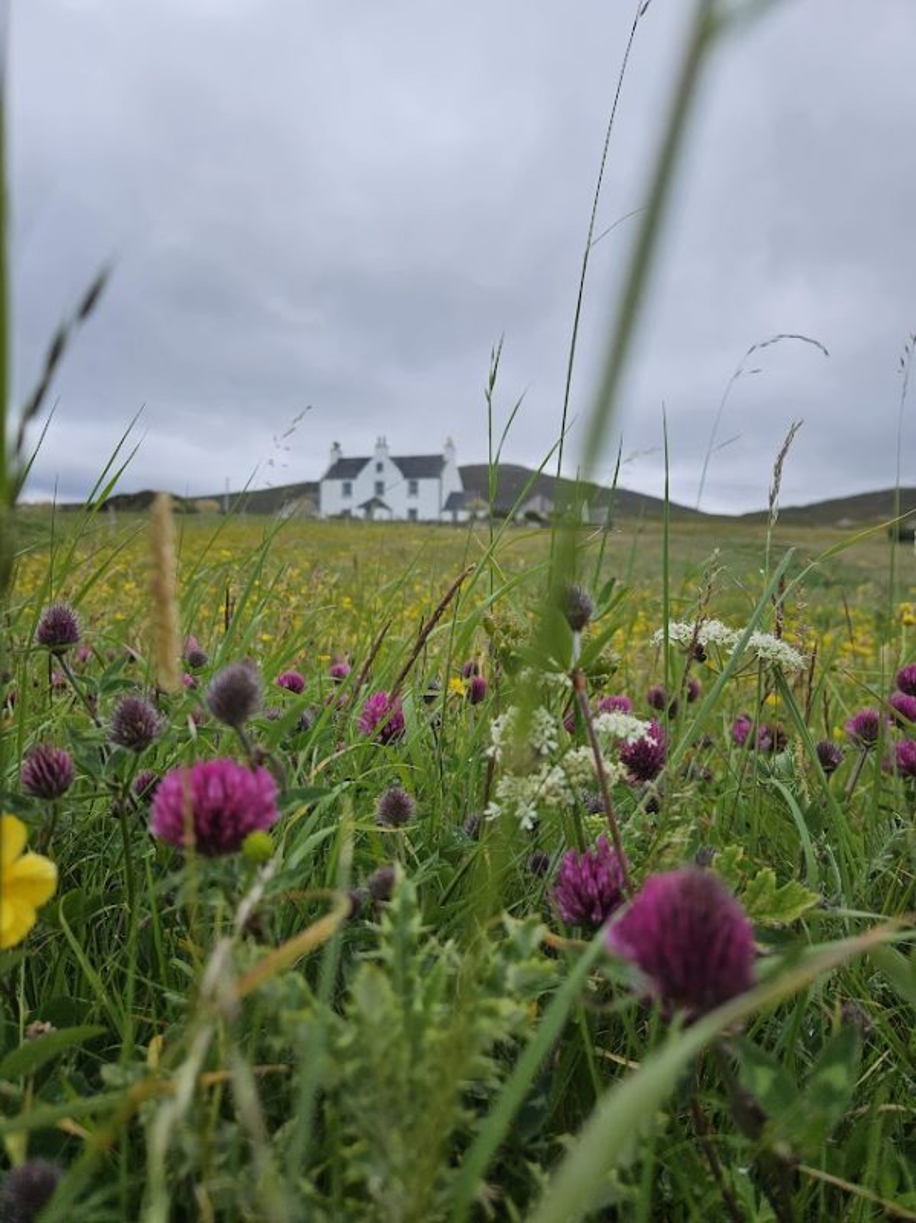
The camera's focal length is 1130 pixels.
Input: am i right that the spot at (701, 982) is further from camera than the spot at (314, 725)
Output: No.
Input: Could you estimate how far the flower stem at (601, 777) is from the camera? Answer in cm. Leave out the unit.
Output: 27.7
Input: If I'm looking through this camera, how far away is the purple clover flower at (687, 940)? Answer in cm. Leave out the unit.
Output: 25.3
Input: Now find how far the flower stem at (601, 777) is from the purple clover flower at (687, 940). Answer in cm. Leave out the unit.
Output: 4.4
